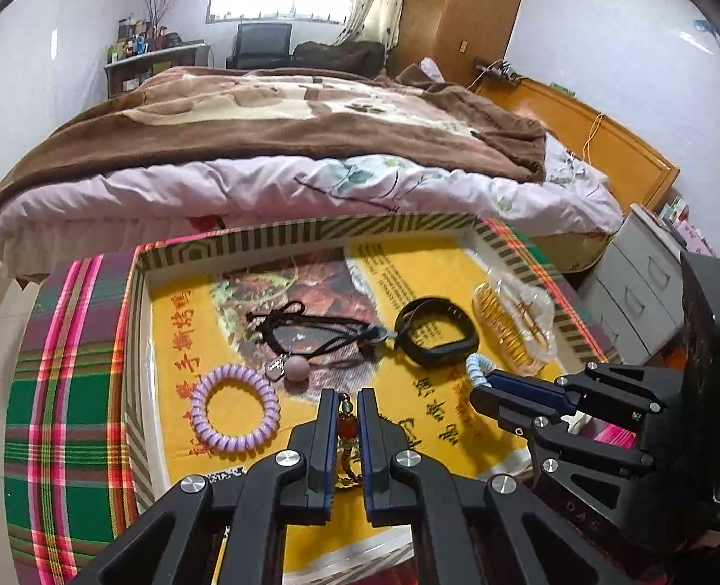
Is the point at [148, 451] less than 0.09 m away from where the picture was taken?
No.
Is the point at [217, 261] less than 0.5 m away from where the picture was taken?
Yes.
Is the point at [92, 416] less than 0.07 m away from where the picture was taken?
No.
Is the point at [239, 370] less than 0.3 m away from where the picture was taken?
Yes.
